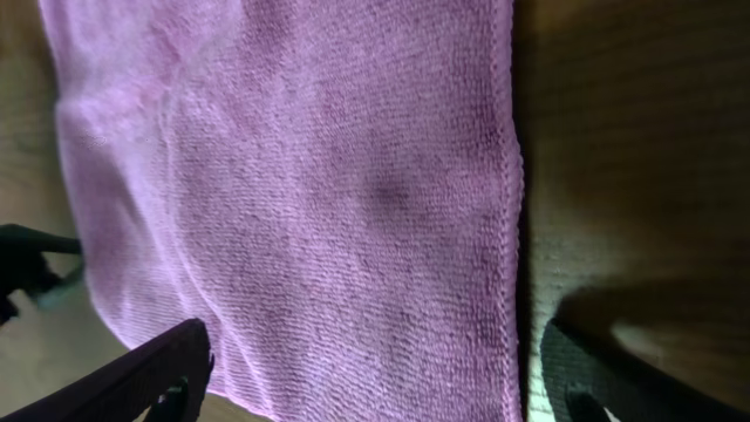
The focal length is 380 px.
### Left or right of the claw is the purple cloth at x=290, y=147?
left

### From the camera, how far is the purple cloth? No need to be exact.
137 mm

